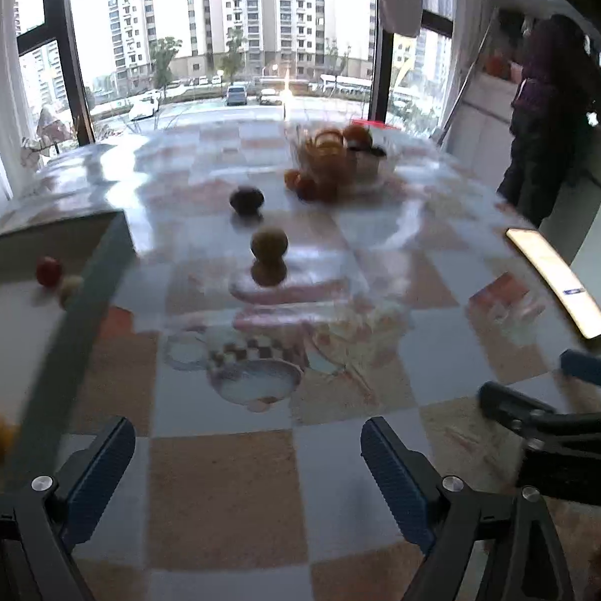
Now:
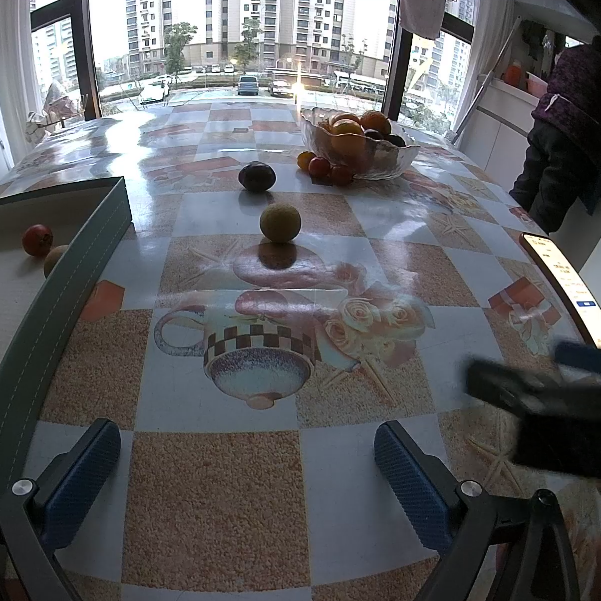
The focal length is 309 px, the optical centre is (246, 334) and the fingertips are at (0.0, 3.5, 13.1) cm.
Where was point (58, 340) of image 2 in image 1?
[77, 363]
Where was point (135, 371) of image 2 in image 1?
[148, 385]
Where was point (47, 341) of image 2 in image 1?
[68, 364]
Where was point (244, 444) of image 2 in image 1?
[245, 442]
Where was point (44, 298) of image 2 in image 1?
[61, 325]
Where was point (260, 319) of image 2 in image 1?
[255, 334]
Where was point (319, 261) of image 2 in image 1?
[306, 276]
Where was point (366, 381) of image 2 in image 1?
[351, 382]
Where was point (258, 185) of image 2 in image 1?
[247, 208]
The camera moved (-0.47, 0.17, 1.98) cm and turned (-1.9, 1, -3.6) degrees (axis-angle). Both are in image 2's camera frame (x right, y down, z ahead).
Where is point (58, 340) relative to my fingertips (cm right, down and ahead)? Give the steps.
In image 1: (77, 363)
Lens distortion: too large to triangulate
Depth ≈ 12.7 cm
Right of the camera ≈ -8.9 cm
Down from the camera ≈ 0.3 cm
From the fingertips = (right, down, depth) - fingertips = (-8.9, 0.3, 12.7) - (0.0, 3.5, 13.1) = (-8.9, -3.2, -0.4) cm
If I closed now, would that point be between the fingertips? no
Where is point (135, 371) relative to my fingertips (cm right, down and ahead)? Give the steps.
In image 1: (148, 385)
Lens distortion: small
Corrected for the turn = (148, 385) rotated by (1.9, -1, 3.6) degrees = (140, 368)
Parallax in x = 140 - 135 = 5 px, too small to triangulate
Depth ≈ 13.0 cm
Right of the camera ≈ -4.9 cm
Down from the camera ≈ 1.7 cm
From the fingertips = (right, down, depth) - fingertips = (-4.9, 1.7, 13.0) - (0.0, 3.5, 13.1) = (-4.9, -1.8, -0.1) cm
If I closed now, would that point be between the fingertips? maybe
